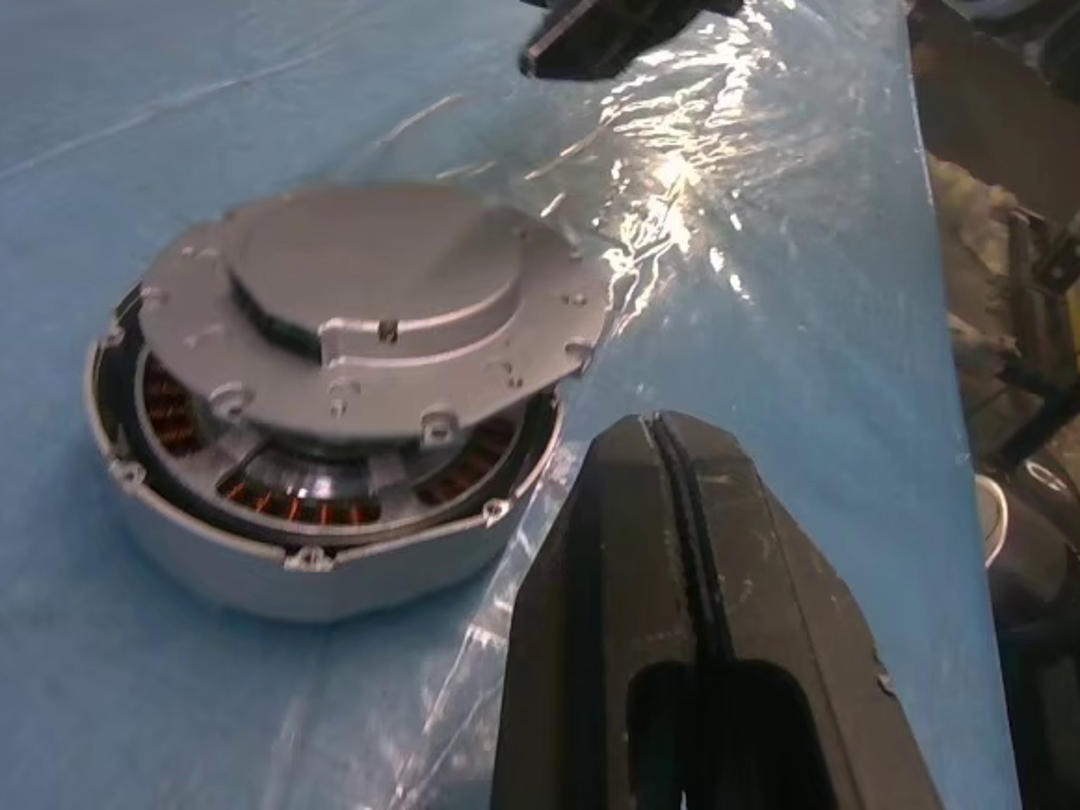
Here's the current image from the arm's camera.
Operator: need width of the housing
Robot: about 8.5 centimeters
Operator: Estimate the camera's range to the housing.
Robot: about 12.0 centimeters
